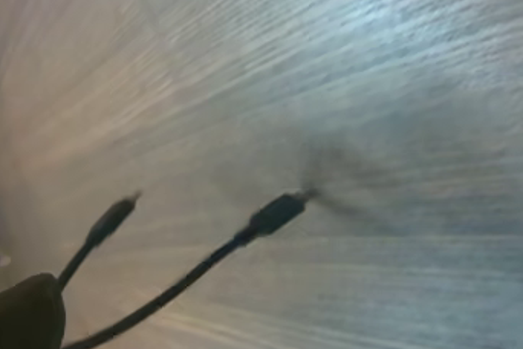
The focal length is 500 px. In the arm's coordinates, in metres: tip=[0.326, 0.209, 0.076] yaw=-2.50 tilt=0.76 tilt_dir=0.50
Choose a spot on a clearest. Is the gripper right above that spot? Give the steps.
Clearest: at (277, 213)
Going straight down, the gripper lands at: (496, 167)
Gap right in the image ≈ -0.098 m
Gap up in the image ≈ -0.054 m
Image right, in the arm's axes = (cos(yaw), sin(yaw)) = (cos(-2.50), sin(-2.50)) = (-0.801, -0.598)
Image up, in the arm's axes = (-sin(yaw), cos(yaw)) = (0.598, -0.801)
Move = gap right * image right + gap up * image up = -0.098 * (-0.801, -0.598) + (-0.054) * (0.598, -0.801) = (0.046, 0.102) m
New position = tip + move = (0.326, 0.209) + (0.046, 0.102) = (0.372, 0.311) m
Length of the move = sqrt(0.046^2 + 0.102^2) = 0.112 m
Lined up (within 0.02 m)? 0.112 >= 0.02, so no
